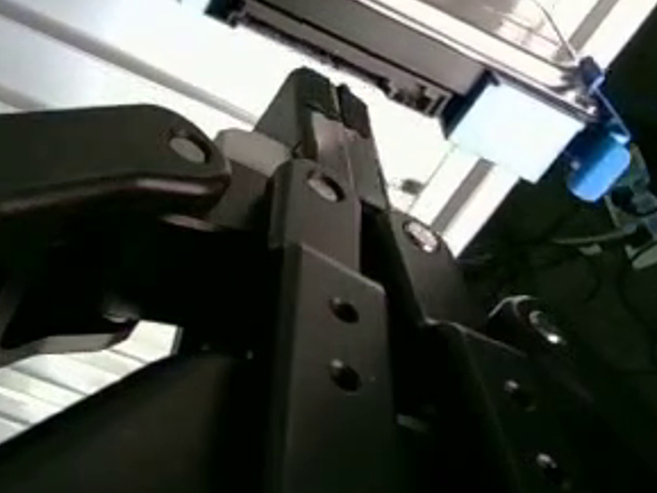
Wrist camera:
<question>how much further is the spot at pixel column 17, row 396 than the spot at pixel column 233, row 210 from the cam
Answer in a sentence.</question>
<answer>The spot at pixel column 17, row 396 sits 38.2cm further back.</answer>
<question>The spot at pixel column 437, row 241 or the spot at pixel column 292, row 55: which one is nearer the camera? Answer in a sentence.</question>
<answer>The spot at pixel column 437, row 241 is the nearer one.</answer>
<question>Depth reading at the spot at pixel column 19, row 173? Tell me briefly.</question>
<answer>Close to 9.1cm.</answer>
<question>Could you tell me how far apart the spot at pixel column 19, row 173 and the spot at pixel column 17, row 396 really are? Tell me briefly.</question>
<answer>Straight line: 44.2cm.</answer>
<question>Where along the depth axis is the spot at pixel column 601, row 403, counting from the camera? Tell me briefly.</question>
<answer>Roughly 11.2cm.</answer>
